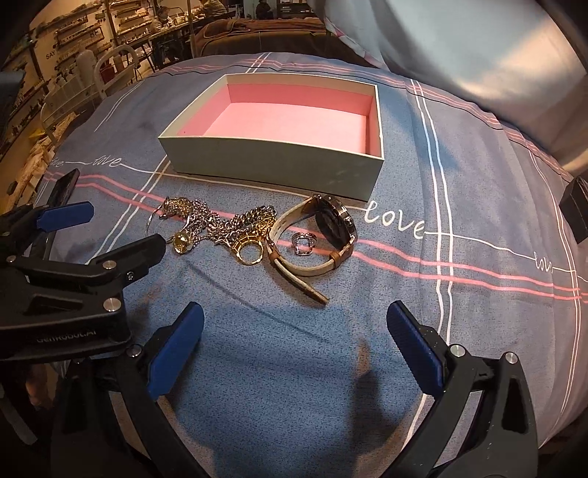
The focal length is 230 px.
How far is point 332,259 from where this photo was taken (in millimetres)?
146

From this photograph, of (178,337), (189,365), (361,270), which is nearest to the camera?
(178,337)

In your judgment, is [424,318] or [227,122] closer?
[424,318]

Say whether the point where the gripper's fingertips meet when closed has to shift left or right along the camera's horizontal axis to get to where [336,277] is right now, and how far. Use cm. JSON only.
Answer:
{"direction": "right", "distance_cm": 2.9}

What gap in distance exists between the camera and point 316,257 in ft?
0.55

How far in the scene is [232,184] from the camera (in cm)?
19.8

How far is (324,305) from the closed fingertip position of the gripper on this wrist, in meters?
0.03

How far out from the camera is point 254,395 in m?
0.11

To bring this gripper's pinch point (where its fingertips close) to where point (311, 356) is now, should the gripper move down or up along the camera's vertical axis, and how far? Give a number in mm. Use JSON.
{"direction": "down", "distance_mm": 37}

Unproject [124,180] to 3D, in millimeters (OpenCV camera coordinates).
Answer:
(-205, -69, 211)

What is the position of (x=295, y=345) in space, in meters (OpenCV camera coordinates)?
(0.001, 0.067, 0.129)

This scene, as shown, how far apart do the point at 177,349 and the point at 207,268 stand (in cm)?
8.9

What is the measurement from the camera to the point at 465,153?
0.23 metres

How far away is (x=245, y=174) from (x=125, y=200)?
145 millimetres

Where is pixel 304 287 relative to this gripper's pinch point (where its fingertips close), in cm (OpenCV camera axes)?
(0.6, -0.4, 1.5)

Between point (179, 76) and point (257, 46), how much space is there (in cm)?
71.7

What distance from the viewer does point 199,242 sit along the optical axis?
17.4cm

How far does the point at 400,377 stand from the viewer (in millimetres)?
115

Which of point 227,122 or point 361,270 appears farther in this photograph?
point 227,122

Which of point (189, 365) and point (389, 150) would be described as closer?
point (189, 365)

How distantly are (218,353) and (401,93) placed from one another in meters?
0.43

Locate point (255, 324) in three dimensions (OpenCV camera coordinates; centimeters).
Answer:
(-2.5, 5.6, 13.8)

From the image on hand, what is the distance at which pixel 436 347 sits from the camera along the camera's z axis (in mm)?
67

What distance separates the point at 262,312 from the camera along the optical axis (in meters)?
0.14

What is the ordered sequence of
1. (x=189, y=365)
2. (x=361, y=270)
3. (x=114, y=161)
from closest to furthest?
(x=189, y=365), (x=361, y=270), (x=114, y=161)

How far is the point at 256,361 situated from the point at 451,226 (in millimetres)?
208

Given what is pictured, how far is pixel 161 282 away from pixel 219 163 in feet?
0.37
